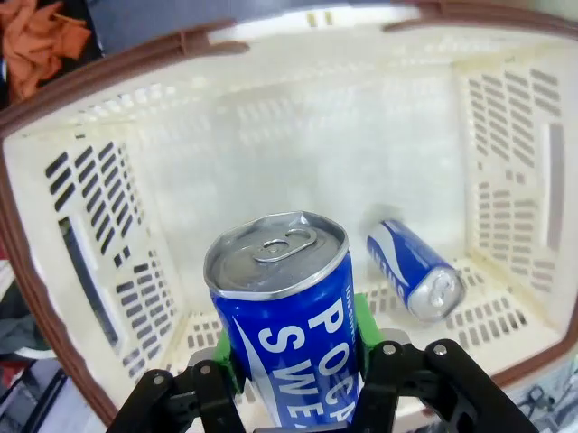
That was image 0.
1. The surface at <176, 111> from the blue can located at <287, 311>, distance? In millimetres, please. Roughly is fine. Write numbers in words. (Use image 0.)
Two hundred seventy millimetres.
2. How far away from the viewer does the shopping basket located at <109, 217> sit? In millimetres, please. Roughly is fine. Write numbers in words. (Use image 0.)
Two hundred forty-eight millimetres.
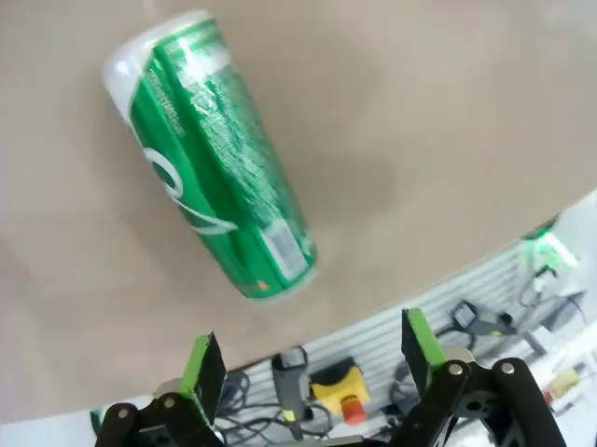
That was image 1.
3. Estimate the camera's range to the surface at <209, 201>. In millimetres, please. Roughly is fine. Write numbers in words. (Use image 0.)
Three hundred thirty-seven millimetres.
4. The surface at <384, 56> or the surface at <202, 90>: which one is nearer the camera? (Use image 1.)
The surface at <202, 90>.
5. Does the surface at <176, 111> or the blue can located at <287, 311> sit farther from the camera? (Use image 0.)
The surface at <176, 111>.
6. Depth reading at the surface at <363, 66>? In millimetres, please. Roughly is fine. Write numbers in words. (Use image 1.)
One hundred seventy-three millimetres.
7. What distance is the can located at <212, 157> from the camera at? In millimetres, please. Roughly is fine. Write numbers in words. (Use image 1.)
One hundred twenty-nine millimetres.
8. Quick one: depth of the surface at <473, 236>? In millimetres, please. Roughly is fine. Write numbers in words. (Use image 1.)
Two hundred eighty-four millimetres.
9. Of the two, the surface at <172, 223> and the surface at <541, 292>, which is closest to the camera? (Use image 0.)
The surface at <541, 292>.
